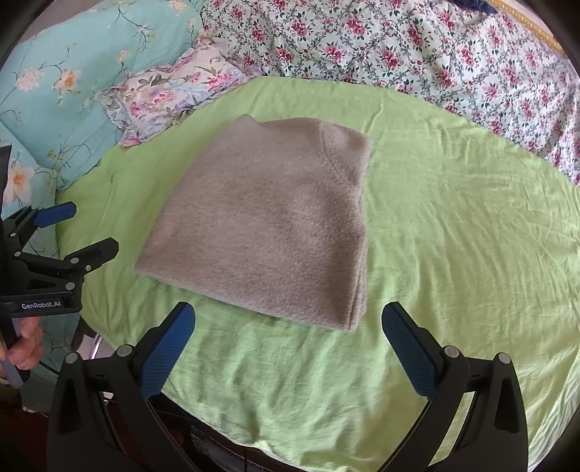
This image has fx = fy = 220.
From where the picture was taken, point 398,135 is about 14 inches away.
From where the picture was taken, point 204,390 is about 7 inches away.
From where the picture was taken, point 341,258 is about 7 inches away.
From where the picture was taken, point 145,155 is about 17 inches away.
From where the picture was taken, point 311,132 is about 11 inches away.
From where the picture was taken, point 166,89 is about 17 inches away.
